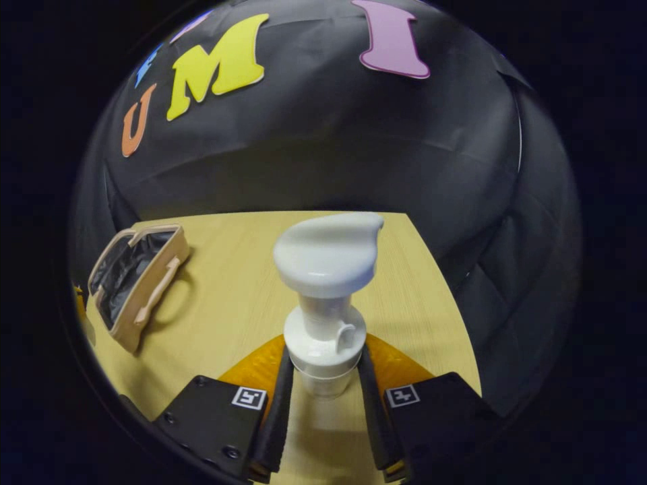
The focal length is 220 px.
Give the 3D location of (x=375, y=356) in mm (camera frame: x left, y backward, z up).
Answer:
(-30, -105, -75)

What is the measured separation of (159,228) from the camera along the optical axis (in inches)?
15.11

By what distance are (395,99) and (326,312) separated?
0.470 meters

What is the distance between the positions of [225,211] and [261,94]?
14.90 inches

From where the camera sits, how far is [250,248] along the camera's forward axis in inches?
16.12

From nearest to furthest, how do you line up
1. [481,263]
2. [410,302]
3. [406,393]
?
[406,393]
[410,302]
[481,263]

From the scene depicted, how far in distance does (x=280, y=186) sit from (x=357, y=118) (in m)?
0.255

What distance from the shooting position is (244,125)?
0.385 metres

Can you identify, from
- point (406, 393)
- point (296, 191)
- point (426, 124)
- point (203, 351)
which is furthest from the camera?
point (296, 191)

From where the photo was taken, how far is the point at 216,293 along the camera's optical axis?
31.6 centimetres

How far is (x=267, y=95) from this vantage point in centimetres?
33.4

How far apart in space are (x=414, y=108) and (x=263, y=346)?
1.685ft

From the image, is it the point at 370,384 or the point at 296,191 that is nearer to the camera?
the point at 370,384

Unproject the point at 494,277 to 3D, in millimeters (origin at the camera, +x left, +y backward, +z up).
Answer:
(-606, -562, -139)

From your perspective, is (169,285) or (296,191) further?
(296,191)

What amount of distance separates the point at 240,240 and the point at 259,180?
0.175m

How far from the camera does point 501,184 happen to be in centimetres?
42.6

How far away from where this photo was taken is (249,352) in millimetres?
231

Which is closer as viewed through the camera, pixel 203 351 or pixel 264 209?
pixel 203 351

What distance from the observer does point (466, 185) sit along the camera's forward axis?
442mm

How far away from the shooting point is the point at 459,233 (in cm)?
54.0

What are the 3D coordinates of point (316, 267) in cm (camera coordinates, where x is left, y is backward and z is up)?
(0.2, -7.1, -1.0)

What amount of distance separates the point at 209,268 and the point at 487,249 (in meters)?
0.844
